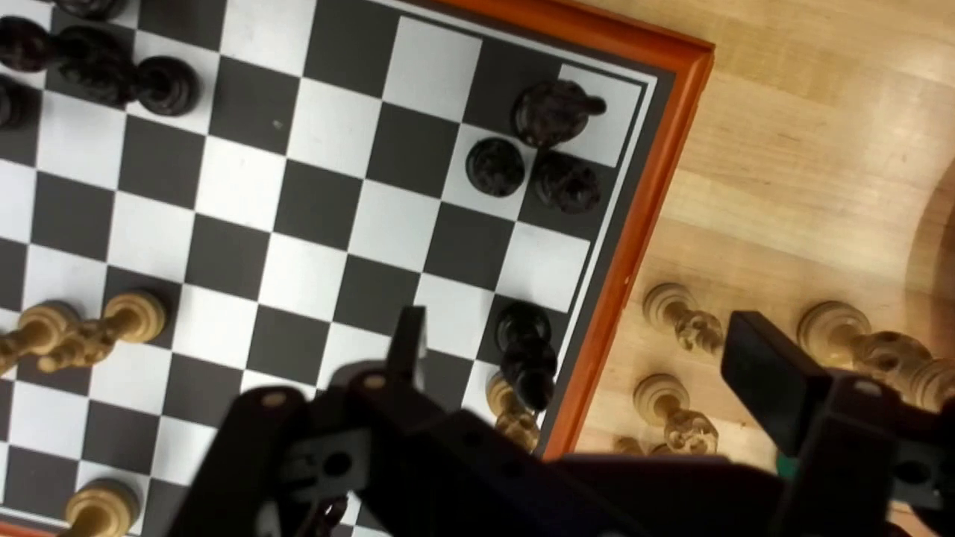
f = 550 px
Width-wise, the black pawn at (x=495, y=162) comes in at 2.8 cm.
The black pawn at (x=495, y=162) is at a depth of 25.2 cm.
